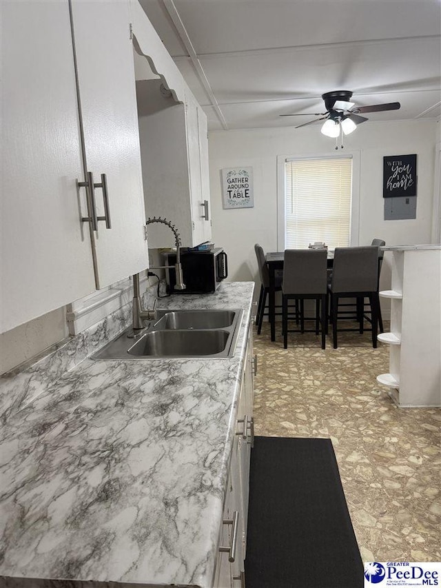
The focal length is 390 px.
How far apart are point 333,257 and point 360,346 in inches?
39.3

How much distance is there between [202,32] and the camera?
226cm

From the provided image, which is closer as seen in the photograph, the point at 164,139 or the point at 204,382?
the point at 204,382

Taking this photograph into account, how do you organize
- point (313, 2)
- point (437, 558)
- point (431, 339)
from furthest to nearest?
point (431, 339) > point (313, 2) > point (437, 558)

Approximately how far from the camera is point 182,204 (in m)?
2.16

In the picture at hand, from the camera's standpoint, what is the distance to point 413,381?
2789 mm

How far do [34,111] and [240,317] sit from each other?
1438 millimetres

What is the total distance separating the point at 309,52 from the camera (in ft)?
8.51

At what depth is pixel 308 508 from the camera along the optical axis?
6.29 feet

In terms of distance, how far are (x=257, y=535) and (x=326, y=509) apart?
1.24 ft

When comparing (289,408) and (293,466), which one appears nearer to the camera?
(293,466)

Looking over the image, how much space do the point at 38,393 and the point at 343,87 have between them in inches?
133

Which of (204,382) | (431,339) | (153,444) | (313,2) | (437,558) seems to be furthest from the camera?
(431,339)

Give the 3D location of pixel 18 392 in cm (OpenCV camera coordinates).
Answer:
(-55, 27, 107)

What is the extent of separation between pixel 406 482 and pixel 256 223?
3614mm

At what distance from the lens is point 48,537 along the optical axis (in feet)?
2.04

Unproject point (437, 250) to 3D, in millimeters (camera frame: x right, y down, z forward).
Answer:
(1455, -291, 2619)

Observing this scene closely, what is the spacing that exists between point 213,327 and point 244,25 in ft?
5.64

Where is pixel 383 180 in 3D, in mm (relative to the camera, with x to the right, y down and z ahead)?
(2008, -1401, 4809)

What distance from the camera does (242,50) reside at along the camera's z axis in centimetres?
253

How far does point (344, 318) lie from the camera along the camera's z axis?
474 centimetres

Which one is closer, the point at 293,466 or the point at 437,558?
the point at 437,558

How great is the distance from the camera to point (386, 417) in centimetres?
270
